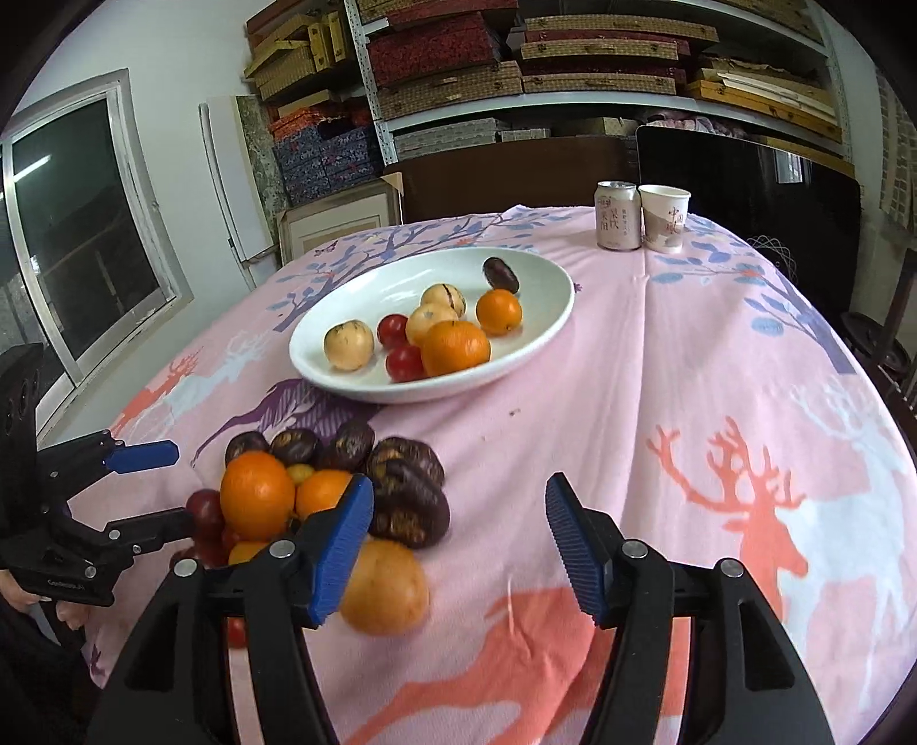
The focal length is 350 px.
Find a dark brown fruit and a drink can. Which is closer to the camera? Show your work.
Dark brown fruit: pixel (498, 275), depth ≈ 30.9 cm
Drink can: pixel (616, 197), depth ≈ 36.8 cm
Depths: 30.9 < 36.8
Closer to the camera: dark brown fruit
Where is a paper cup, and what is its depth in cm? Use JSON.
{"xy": [663, 203], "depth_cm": 33.9}
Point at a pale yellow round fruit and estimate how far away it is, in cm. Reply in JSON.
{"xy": [387, 596], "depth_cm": 12.1}
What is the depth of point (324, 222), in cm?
129.0
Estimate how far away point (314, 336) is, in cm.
31.8
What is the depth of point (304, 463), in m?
0.205
